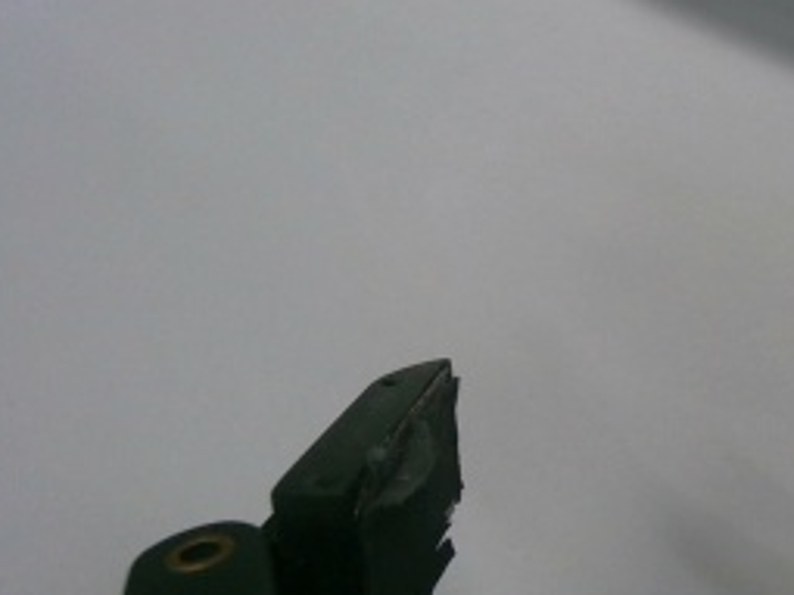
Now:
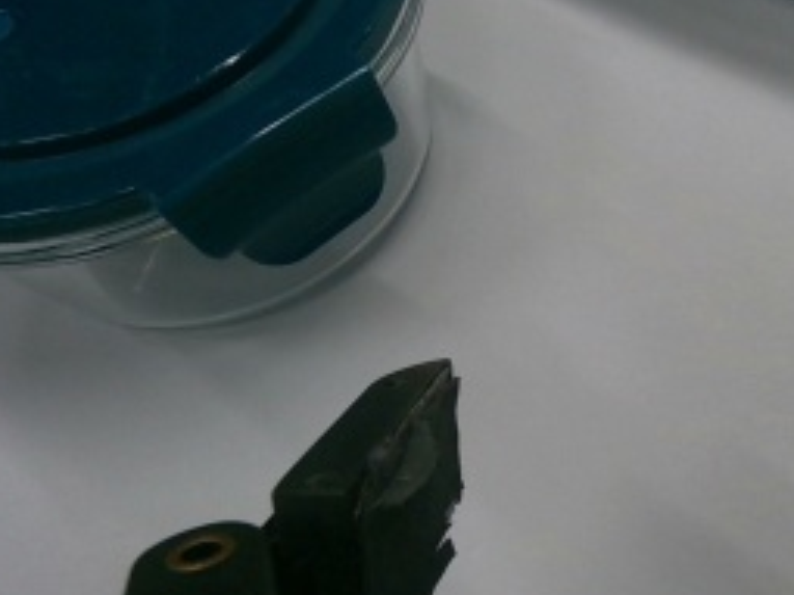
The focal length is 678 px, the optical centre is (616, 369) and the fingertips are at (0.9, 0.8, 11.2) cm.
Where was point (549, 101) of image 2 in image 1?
[584, 91]
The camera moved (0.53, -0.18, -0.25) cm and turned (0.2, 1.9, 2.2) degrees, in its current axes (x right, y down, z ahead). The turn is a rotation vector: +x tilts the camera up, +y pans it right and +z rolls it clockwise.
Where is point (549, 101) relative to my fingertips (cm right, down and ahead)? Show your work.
Same point in image 1: (584, 91)
Lens distortion: small
With the camera's turn undone = (584, 91) rotated by (-0.2, -1.9, -2.2) degrees = (551, 95)
Shift in y = 95 - 101 = -6 px, too small to triangulate
Depth by eye ≈ 22.9 cm
Right of the camera = (x - centre x) * depth / focal length = (549 - 616) * 22.9 / 678 = -2.3 cm
Down from the camera = (y - centre y) * depth / focal length = (101 - 369) * 22.9 / 678 = -9.1 cm
Offset = (right, down, depth) - fingertips = (-2.3, -9.1, 22.9) - (0.9, 0.8, 11.2) = (-3.2, -9.9, 11.7) cm
Would the fingertips close on that exact spot? no
